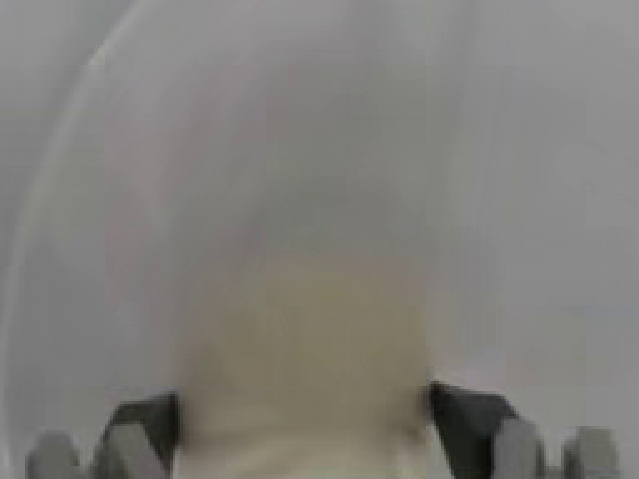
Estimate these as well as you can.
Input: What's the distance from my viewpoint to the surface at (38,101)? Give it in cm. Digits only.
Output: 23.3
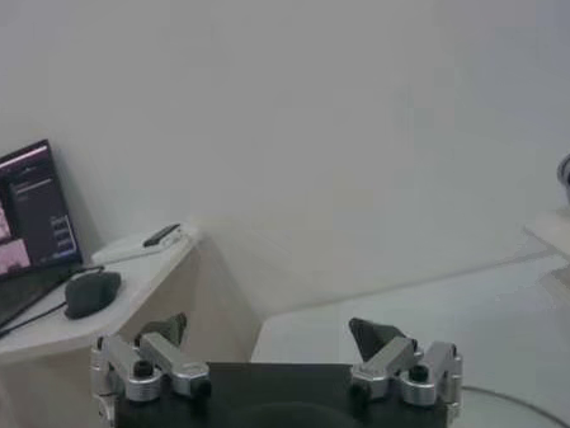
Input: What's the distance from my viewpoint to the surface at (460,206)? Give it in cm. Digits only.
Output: 70.3
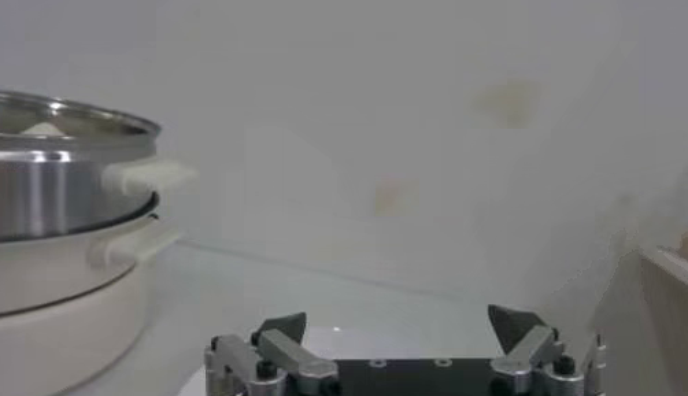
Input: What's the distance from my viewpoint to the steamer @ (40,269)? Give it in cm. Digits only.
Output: 34.7
